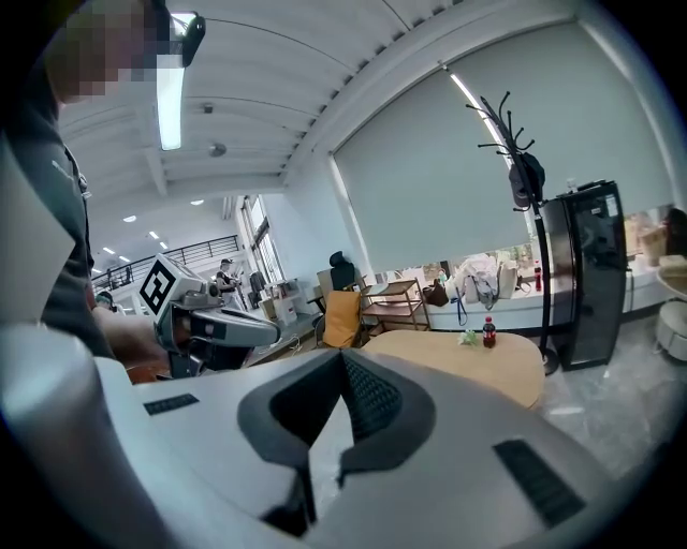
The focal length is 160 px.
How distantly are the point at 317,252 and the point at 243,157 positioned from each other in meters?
1.827

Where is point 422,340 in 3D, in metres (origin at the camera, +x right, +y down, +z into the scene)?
(0.485, 0.434, 0.905)

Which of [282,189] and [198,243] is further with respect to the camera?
[198,243]

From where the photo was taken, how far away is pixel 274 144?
1.826 m

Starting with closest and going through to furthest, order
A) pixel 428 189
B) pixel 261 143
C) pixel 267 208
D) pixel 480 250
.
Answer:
pixel 480 250, pixel 428 189, pixel 261 143, pixel 267 208

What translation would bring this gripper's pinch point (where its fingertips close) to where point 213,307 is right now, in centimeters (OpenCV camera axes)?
(-18.3, 0.0, 8.8)

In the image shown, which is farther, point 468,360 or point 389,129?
point 389,129

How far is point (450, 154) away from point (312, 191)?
1.802 metres

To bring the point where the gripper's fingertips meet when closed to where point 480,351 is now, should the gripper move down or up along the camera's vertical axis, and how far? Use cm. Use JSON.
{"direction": "down", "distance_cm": 34.2}

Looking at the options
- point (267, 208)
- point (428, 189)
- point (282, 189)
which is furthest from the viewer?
point (267, 208)

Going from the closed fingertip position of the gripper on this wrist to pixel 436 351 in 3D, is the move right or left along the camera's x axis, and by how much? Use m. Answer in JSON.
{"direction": "right", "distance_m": 0.508}

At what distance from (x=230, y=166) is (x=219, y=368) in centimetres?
282.6

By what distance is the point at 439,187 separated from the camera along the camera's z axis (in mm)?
1272

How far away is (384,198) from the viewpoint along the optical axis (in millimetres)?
1714

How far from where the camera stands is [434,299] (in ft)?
4.631

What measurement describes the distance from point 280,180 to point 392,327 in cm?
303.9

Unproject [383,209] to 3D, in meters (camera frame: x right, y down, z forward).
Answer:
(0.452, -0.704, 1.765)

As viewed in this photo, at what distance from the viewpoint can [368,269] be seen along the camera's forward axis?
2.110 m

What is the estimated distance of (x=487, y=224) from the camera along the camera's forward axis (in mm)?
1080

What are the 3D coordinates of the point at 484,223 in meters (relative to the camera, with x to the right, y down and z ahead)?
(1.197, -0.404, 1.098)

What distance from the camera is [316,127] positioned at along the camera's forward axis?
1.684m

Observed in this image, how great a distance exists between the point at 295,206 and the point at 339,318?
2.145 metres

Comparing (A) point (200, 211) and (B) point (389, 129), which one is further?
(A) point (200, 211)

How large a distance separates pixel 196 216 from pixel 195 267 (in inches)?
73.98

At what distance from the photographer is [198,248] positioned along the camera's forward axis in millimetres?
4443

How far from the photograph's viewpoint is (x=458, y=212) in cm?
123.0

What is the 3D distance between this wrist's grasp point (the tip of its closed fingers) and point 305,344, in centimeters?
232.9
